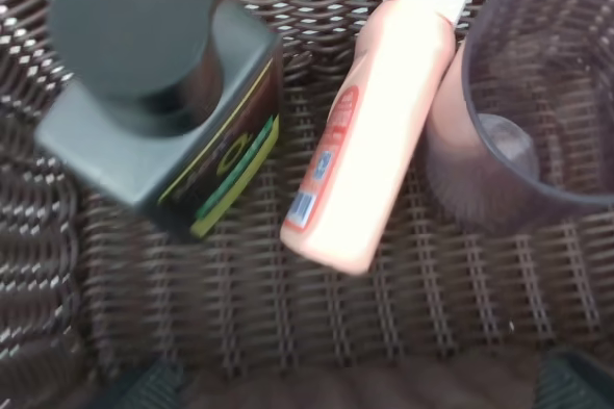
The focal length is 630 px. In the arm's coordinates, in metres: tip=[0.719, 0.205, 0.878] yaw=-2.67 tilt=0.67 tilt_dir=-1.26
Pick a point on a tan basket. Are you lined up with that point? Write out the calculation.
Tan basket: at (234, 308)
Spot straight below the gripper: (317, 380)
Gap right in the image ≈ -0.029 m
Gap up in the image ≈ 0.027 m
Image right, in the arm's axes = (cos(yaw), sin(yaw)) = (cos(-2.67), sin(-2.67)) = (-0.891, -0.454)
Image up, in the arm's axes = (-sin(yaw), cos(yaw)) = (0.454, -0.891)
Move = gap right × image right + gap up × image up = -0.029 × (-0.891, -0.454) + 0.027 × (0.454, -0.891) = (0.038, -0.011) m
Target = tip + move = (0.719, 0.205) + (0.038, -0.011) = (0.757, 0.194) m
Length of the move = √(0.038² + (-0.011)²) = 0.040 m
Lined up (within 0.02 m)? 0.040 ≥ 0.02, so no
